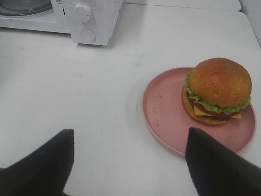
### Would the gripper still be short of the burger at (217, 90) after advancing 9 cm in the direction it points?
yes

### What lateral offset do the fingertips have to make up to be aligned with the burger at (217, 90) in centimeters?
14.8 to the right

